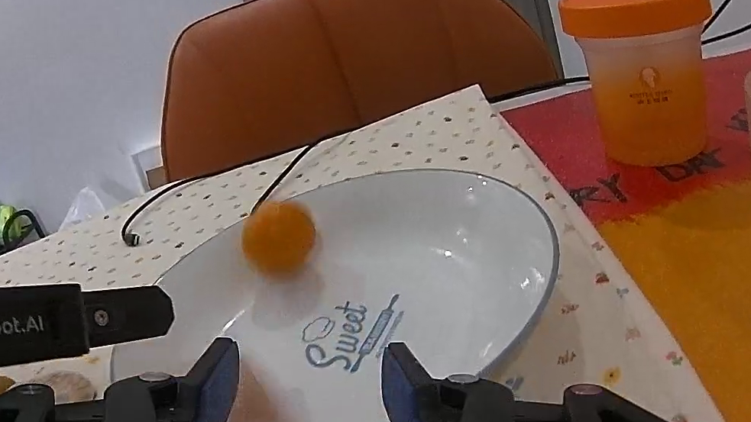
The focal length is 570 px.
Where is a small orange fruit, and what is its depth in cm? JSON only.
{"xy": [279, 239], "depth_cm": 31.1}
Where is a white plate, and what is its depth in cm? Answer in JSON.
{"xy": [476, 247], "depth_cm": 27.1}
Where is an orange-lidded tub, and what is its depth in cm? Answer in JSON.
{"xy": [645, 72], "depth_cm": 28.4}
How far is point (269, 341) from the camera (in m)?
0.281
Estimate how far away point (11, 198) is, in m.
1.924
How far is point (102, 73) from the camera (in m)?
1.730
